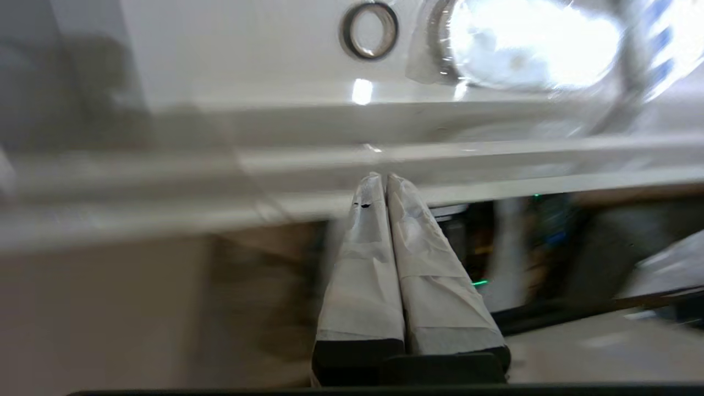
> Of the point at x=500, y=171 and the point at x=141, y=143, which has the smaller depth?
The point at x=500, y=171
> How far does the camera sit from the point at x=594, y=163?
14.2in
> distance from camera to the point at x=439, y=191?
12.0in
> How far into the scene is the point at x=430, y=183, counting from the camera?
12.1in
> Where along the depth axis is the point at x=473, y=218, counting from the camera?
35.4in
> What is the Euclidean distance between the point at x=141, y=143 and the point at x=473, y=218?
29.2in
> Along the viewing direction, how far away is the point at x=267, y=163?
11.9in
